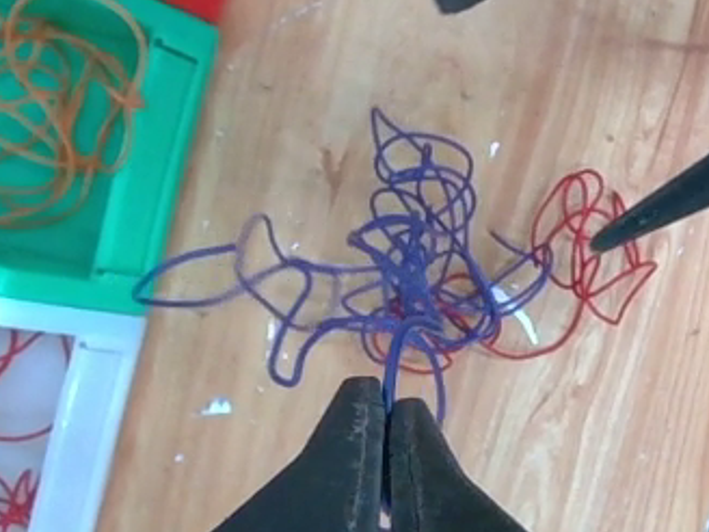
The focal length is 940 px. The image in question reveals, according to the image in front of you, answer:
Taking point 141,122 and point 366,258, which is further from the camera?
point 366,258

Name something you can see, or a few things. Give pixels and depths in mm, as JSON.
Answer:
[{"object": "white bin", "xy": [85, 433], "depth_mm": 378}, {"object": "green bin", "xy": [184, 133], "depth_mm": 380}]

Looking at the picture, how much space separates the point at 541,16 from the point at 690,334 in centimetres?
15.4

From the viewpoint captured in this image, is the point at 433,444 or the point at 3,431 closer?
the point at 433,444

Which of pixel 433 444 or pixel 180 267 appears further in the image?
pixel 180 267

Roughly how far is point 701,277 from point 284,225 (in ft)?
0.607

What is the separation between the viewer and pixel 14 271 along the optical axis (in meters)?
0.338

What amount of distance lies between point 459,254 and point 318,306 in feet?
0.216

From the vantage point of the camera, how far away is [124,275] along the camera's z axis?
14.73 inches

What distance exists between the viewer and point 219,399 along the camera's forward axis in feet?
1.362

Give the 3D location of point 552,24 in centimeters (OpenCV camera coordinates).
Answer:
(8.6, -10.5, 40.6)

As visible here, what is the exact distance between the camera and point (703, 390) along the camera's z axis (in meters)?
0.406

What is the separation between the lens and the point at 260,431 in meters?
0.415

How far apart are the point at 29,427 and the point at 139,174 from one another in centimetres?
12.9

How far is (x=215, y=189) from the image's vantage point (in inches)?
16.28

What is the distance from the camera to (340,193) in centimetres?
41.1

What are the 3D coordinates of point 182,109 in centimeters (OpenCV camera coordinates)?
(-6.8, -6.2, 37.8)

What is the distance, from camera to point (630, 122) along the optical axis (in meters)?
0.406
